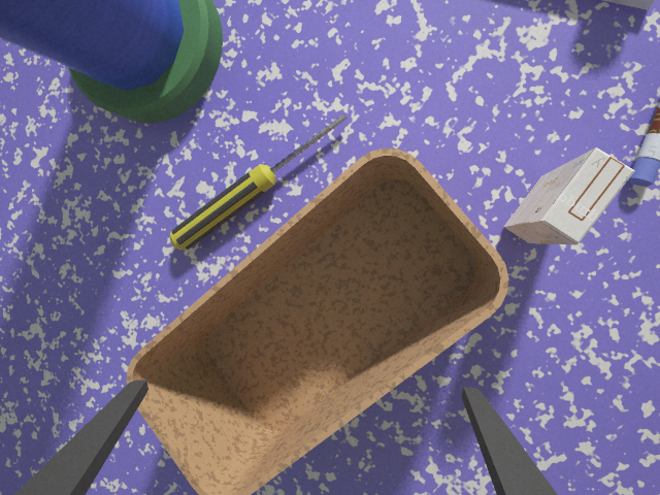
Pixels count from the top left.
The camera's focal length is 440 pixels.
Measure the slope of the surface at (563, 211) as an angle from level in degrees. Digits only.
0
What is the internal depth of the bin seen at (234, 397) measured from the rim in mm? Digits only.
66
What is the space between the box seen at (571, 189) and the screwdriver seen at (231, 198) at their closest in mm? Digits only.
97
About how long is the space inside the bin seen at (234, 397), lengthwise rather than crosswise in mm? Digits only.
149
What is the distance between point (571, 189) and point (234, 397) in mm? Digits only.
195
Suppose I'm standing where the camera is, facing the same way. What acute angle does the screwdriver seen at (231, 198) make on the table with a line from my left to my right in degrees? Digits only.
34
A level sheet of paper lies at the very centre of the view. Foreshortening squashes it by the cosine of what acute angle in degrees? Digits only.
12
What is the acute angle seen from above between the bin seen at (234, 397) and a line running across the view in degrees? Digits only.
40
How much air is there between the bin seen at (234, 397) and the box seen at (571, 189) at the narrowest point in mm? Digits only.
17
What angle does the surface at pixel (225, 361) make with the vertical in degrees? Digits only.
90
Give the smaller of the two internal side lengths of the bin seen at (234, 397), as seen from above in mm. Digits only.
69
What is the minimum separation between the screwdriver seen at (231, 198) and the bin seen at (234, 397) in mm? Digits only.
34
